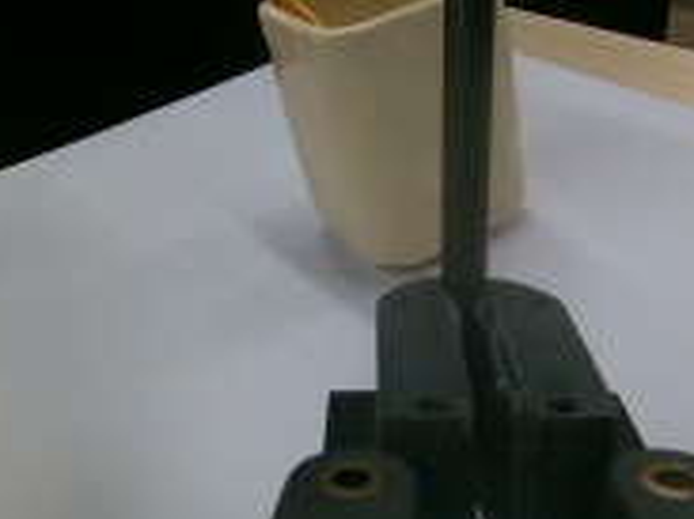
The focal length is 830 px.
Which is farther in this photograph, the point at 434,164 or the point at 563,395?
the point at 434,164

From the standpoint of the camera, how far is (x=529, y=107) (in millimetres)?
466

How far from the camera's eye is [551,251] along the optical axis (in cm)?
34.3

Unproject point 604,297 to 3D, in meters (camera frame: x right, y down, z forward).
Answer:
(0.099, 0.015, 0.309)

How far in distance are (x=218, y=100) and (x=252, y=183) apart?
152 millimetres

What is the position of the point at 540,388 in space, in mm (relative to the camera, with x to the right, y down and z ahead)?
(19, 13, 80)

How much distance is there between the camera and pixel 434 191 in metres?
0.335

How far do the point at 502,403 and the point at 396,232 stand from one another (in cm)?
25.9

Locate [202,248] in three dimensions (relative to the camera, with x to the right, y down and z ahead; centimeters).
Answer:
(-7.1, -0.5, 41.5)

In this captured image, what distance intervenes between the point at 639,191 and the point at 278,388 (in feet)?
0.604

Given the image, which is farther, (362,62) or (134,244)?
(134,244)

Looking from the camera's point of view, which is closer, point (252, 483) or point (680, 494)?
point (680, 494)

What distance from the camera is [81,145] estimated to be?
57.8 cm

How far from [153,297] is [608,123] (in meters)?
0.247

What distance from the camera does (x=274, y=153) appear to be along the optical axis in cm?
49.2

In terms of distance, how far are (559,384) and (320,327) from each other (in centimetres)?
25.9

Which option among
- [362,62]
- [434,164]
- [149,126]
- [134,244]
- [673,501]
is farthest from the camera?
[149,126]

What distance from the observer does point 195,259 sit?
1.336 ft

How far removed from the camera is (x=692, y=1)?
159.8cm

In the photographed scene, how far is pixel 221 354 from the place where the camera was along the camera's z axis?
0.338 m

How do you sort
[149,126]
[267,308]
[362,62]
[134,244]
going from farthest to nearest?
[149,126]
[134,244]
[267,308]
[362,62]

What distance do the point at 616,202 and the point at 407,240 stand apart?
9.8 cm

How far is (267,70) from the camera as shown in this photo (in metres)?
0.624
